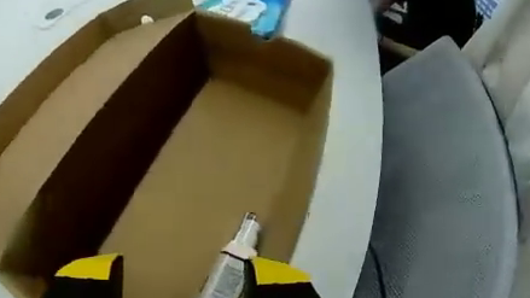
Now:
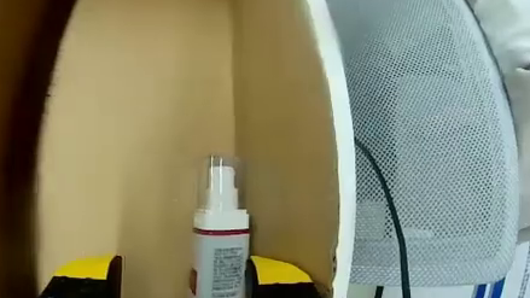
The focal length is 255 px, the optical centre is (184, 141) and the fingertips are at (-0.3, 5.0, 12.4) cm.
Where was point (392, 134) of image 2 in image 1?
[410, 258]
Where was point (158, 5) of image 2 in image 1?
[252, 112]
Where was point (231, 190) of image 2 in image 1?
[253, 236]
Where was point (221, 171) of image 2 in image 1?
[251, 223]
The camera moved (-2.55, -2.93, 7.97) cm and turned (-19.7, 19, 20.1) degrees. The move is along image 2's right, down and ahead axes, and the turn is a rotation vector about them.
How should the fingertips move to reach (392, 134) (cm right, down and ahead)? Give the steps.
Same point in image 1: (410, 258)
Lens distortion: too large to triangulate
Estimated depth ≈ 18.0 cm
Right of the camera ≈ 19.5 cm
Down from the camera ≈ -0.6 cm
Offset = (right, down, depth) - fingertips = (19.5, -0.6, 18.0) - (-0.3, 5.0, 12.4) = (19.8, -5.6, 5.6) cm
Between the fingers? no
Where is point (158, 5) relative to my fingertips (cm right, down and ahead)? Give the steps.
Same point in image 1: (252, 112)
Lens distortion: too large to triangulate
Estimated depth ≈ 17.7 cm
Right of the camera ≈ -2.0 cm
Down from the camera ≈ -10.5 cm
Offset = (right, down, depth) - fingertips = (-2.0, -10.5, 17.7) - (-0.3, 5.0, 12.4) = (-1.7, -15.5, 5.3) cm
Between the fingers? no
